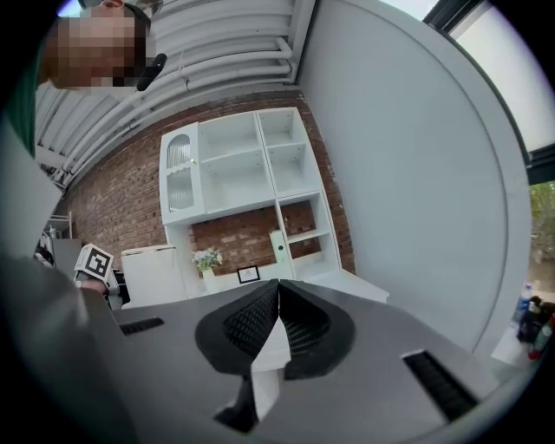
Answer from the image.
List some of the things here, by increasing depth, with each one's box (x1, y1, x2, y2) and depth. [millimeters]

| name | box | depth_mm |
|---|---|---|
| flower in white vase | [193, 248, 223, 271] | 723 |
| white cabinet | [160, 108, 341, 280] | 843 |

